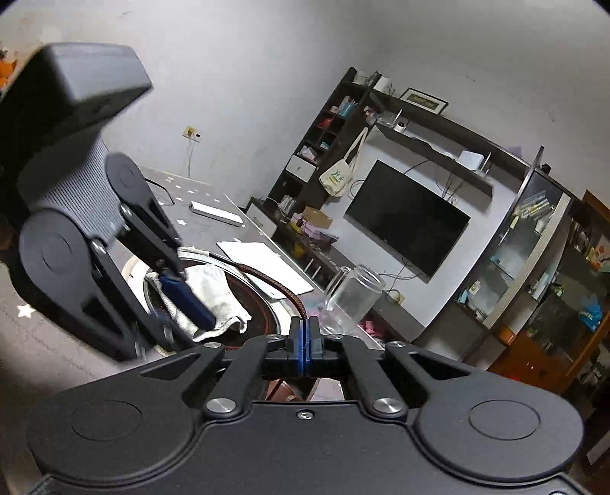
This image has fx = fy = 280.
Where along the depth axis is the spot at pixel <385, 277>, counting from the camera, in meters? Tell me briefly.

Somewhere near 2.46 m.

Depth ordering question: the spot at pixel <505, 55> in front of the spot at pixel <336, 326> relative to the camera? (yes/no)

No

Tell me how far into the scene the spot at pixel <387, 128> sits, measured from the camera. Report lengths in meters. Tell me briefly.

About 2.32 m from the camera.

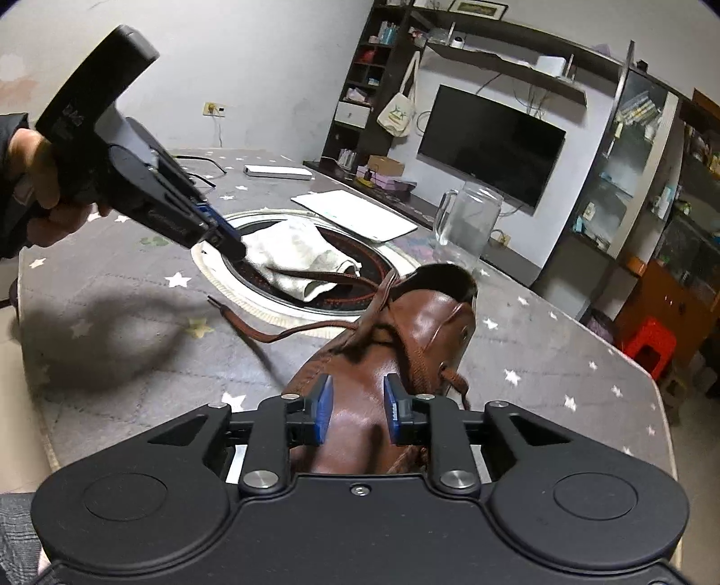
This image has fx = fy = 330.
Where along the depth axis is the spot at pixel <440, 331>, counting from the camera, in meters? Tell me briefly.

Somewhere near 0.20 m.

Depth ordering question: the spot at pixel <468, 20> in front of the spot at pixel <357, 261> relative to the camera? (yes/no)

No

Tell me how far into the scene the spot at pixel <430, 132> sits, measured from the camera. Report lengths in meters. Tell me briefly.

About 2.37 m from the camera.

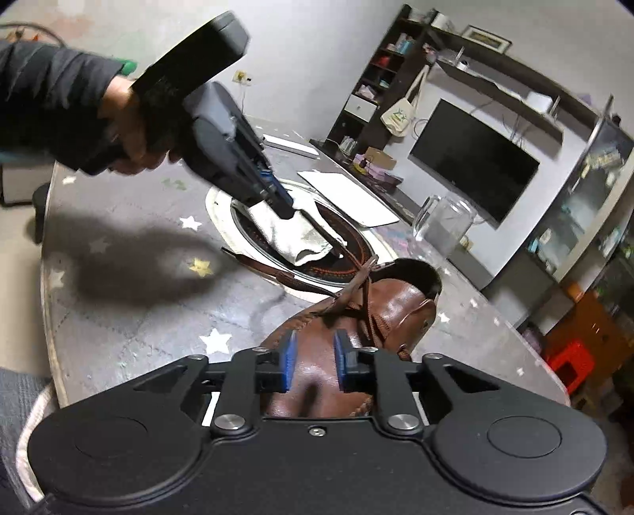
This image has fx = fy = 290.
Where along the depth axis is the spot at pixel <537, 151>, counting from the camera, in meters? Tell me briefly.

Somewhere near 1.67 m.

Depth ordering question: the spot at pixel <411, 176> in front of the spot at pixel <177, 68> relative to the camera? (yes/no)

No

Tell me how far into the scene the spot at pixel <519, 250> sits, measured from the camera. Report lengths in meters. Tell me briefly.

About 1.60 m from the camera.

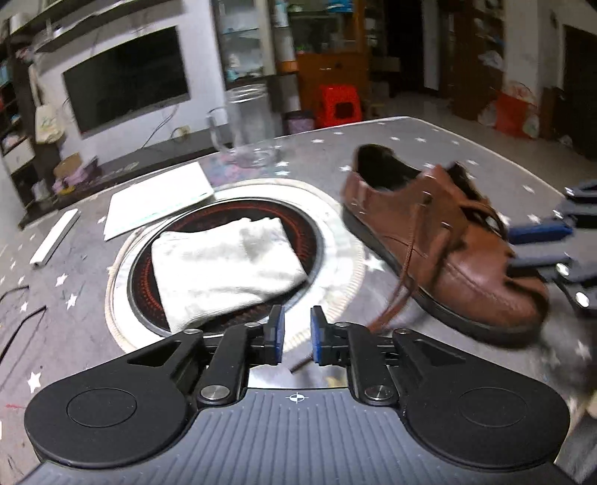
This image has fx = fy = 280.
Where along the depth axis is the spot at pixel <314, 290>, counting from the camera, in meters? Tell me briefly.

Somewhere near 0.25 m.

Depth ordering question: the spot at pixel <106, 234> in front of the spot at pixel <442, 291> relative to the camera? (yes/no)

No

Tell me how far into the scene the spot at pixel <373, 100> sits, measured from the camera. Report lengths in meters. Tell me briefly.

About 2.24 m from the camera.

